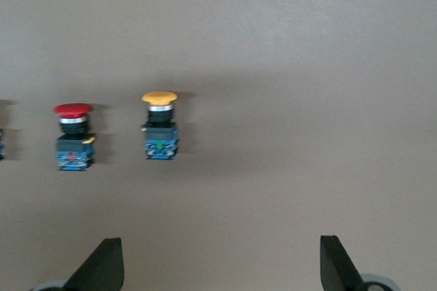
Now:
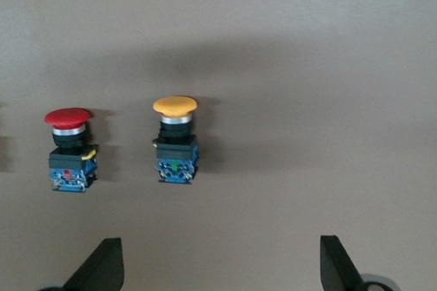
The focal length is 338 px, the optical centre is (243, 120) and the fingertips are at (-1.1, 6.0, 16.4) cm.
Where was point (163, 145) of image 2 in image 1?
[150, 128]
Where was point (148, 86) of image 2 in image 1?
[137, 85]
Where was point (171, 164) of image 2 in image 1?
[156, 144]
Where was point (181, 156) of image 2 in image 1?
[164, 137]
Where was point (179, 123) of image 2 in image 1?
[163, 111]
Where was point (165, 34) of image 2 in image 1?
[152, 43]
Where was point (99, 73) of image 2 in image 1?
[98, 75]
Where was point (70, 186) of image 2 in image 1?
[73, 166]
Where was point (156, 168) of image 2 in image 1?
[144, 149]
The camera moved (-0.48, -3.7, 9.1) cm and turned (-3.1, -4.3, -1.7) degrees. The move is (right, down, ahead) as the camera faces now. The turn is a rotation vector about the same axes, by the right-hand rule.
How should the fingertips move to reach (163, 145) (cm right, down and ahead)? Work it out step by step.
Same point in image 1: (150, 128)
Lens distortion: small
With the camera's turn undone = (150, 128) rotated by (3.1, 4.3, 1.7) degrees = (177, 107)
Shift in y = 107 - 145 = -38 px
Pixels from centre = 107 - 120 = -13 px
Depth = (focal length · move down - pixels from centre · move ahead) / shift = (338 · (-3.7) - (-13) · 9.1) / (-38) = (-1250.6 - (-118.3)) / (-38) = -1132.3 / (-38) = 29.8 cm
Right of the camera = (x - centre x) · depth / focal length = (163 - 243) · 29.8 / 338 = -7.1 cm
Down from the camera = (y - centre y) · depth / focal length = (145 - 120) · 29.8 / 338 = 2.2 cm
Offset = (right, down, depth) - fingertips = (-7.1, 2.2, 29.8) - (-1.1, 6.0, 16.4) = (-6.0, -3.8, 13.4) cm
Between the fingers? no
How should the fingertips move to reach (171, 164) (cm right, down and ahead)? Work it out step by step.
Same point in image 1: (156, 144)
Lens distortion: small
With the camera's turn undone = (156, 144) rotated by (3.1, 4.3, 1.7) degrees = (182, 123)
Shift in y = 123 - 164 = -41 px
Pixels from centre = 123 - 120 = 3 px
Depth = (focal length · move down - pixels from centre · move ahead) / shift = (338 · (-3.7) - 3 · 9.1) / (-41) = (-1250.6 - 27.3) / (-41) = -1277.9 / (-41) = 31.2 cm
Right of the camera = (x - centre x) · depth / focal length = (171 - 243) · 31.2 / 338 = -6.6 cm
Down from the camera = (y - centre y) · depth / focal length = (164 - 120) · 31.2 / 338 = 4.1 cm
Offset = (right, down, depth) - fingertips = (-6.6, 4.1, 31.2) - (-1.1, 6.0, 16.4) = (-5.5, -1.9, 14.8) cm
Between the fingers? no
